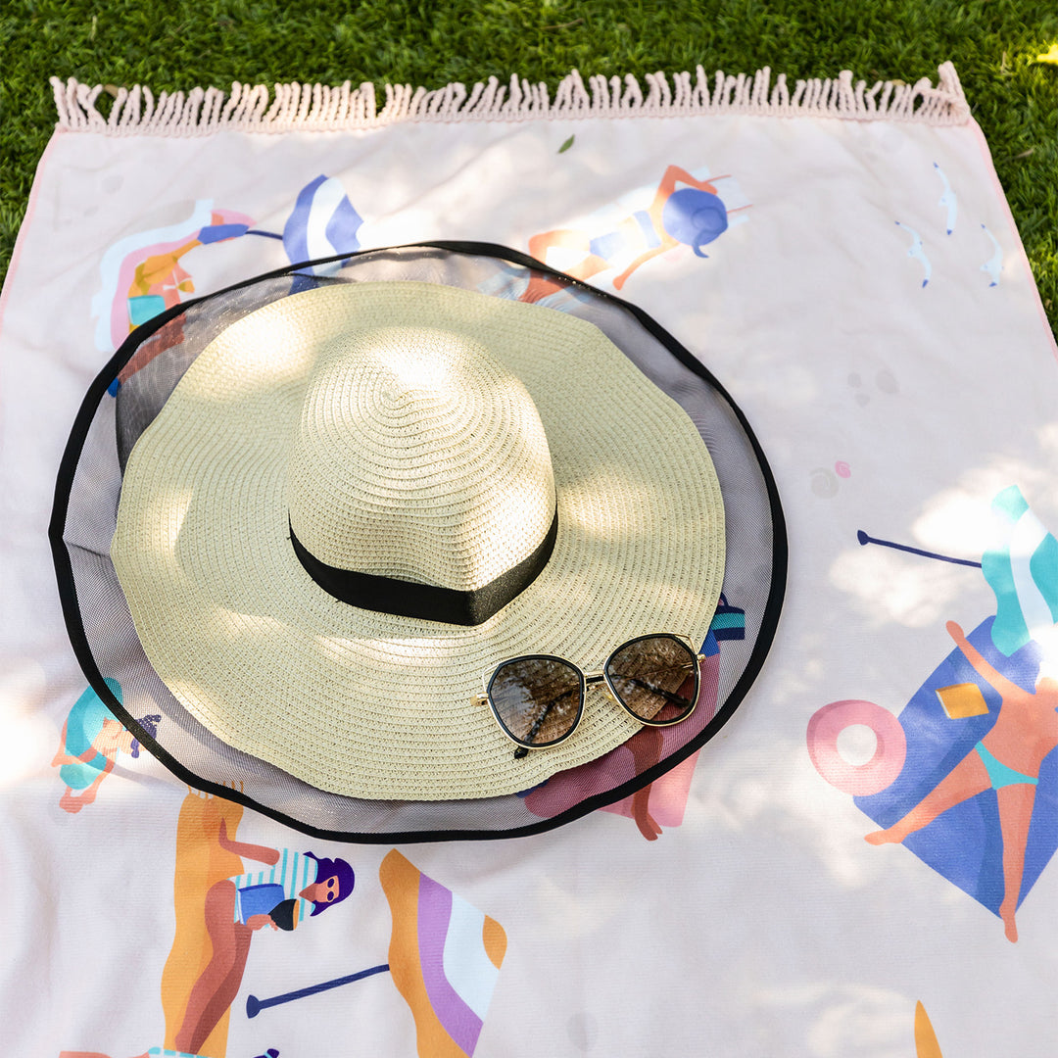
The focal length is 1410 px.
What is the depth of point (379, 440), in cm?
84.9
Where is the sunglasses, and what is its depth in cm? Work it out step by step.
Pixel: (563, 690)
Opposite edges: (480, 702), (698, 671)
Size in pixels = √((698 − 480)² + (702 − 671)²) = 220 px
Physical size ≈ 14.5 cm
Depth = focal length × physical size ÷ size in pixels = 1410 × 14.5 ÷ 220 = 92.9 cm
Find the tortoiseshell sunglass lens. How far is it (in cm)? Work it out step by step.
Pixel: (537, 699)
Opposite edges: (489, 685), (580, 712)
Size in pixels = √((580 − 489)² + (712 − 685)²) = 95 px
Physical size ≈ 6.2 cm
Depth = focal length × physical size ÷ size in pixels = 1410 × 6.2 ÷ 95 = 92.0 cm
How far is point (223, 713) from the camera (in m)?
0.94
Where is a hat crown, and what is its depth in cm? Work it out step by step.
Pixel: (418, 461)
Opposite edges: (312, 377), (532, 551)
Size in pixels = √((532 − 312)² + (551 − 377)²) = 280 px
Physical size ≈ 17.2 cm
Depth = focal length × physical size ÷ size in pixels = 1410 × 17.2 ÷ 280 = 86.6 cm
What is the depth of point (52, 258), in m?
1.17
